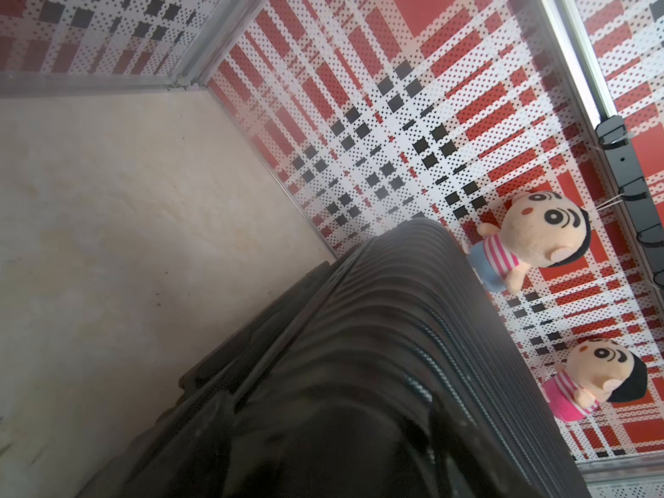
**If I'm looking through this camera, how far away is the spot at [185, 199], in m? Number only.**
0.330

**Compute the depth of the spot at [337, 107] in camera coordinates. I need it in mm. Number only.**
491

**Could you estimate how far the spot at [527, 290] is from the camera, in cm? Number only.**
56.0

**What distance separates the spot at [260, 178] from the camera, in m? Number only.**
0.475

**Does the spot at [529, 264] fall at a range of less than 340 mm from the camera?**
no

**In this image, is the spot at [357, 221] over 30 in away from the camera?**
no

